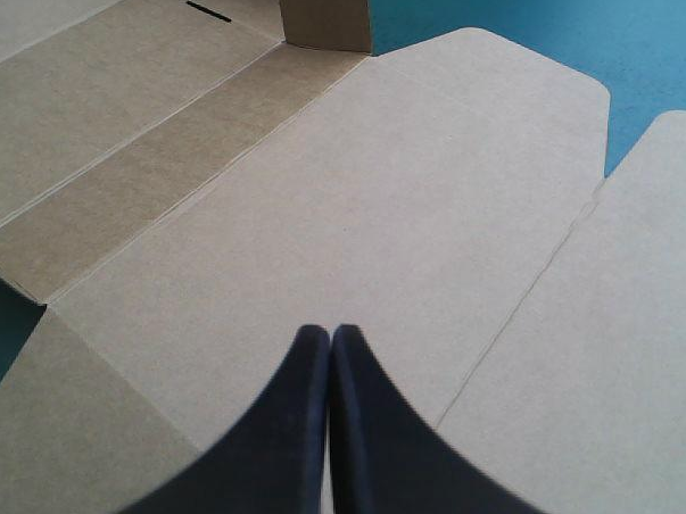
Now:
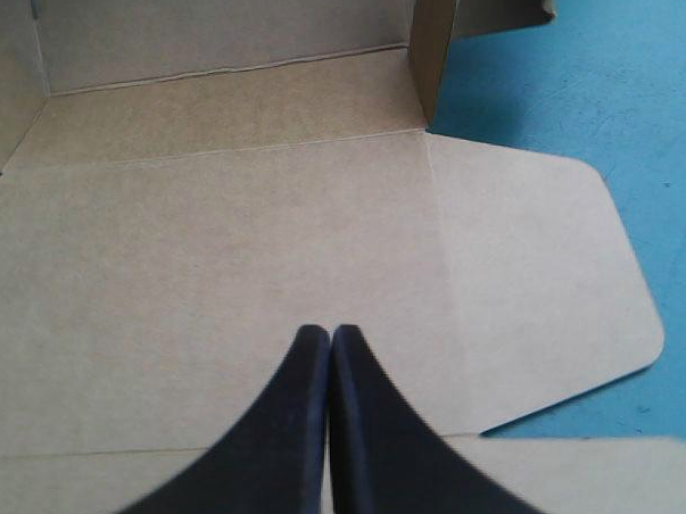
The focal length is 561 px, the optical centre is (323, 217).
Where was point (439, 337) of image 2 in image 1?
[441, 337]
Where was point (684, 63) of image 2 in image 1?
[683, 60]
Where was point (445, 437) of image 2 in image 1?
[447, 437]
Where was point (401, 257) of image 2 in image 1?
[401, 258]
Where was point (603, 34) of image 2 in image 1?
[602, 33]
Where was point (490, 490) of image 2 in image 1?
on the gripper
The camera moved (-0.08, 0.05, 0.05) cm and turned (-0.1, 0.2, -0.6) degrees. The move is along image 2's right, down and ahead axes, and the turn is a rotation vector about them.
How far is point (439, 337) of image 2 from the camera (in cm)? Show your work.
Match in image 1: (441, 337)
Lens distortion: small
With the camera's turn undone = (441, 337) rotated by (0.1, -0.2, 0.6) degrees = (438, 337)
Parallax in x = 438 − 439 = -1 px, too small to triangulate
Depth ≈ 28.4 cm
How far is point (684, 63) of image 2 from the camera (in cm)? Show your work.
Match in image 1: (683, 60)
Lens distortion: small
With the camera's turn undone = (683, 60) rotated by (0.1, -0.2, 0.6) degrees = (682, 63)
Parallax in x = 682 − 684 = -2 px, too small to triangulate
Depth ≈ 43.7 cm
